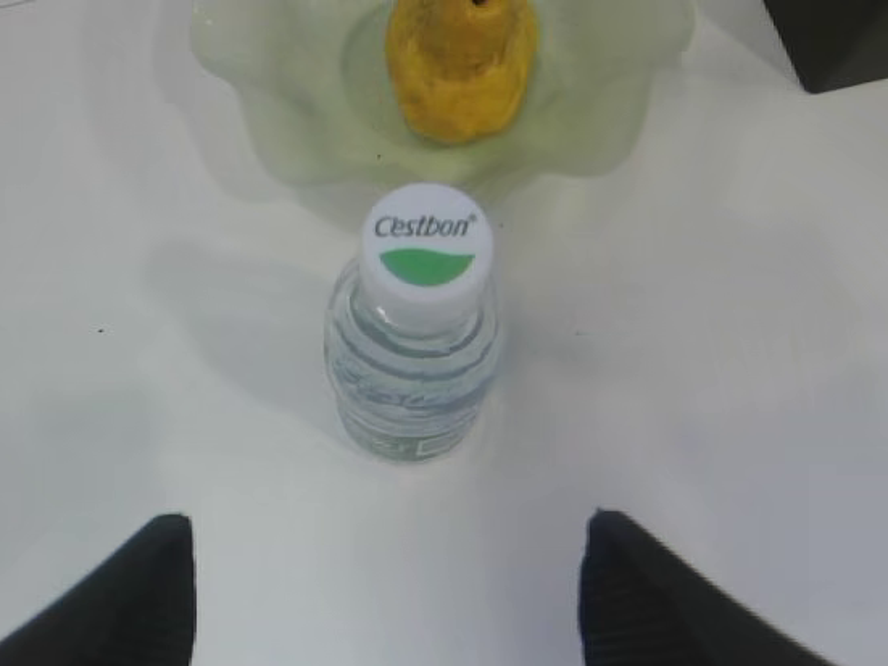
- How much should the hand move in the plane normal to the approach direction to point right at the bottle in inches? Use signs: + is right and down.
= [0.3, -0.2]
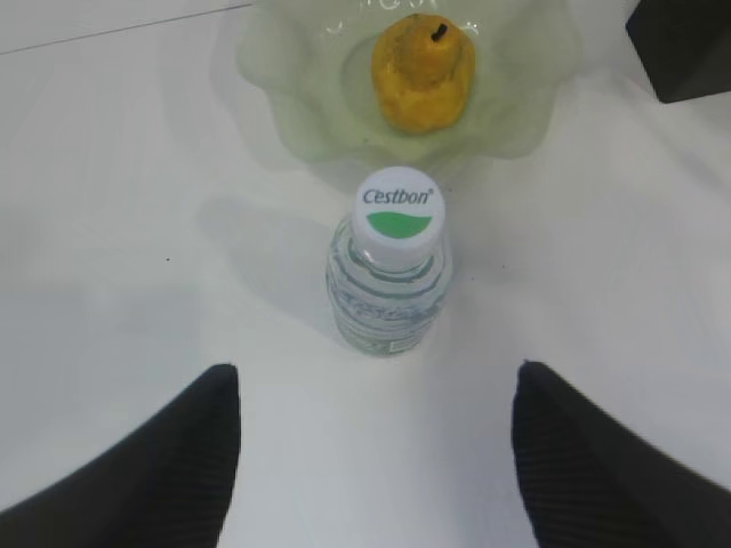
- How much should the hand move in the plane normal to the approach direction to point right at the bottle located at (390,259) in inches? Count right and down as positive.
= [0.2, -0.1]
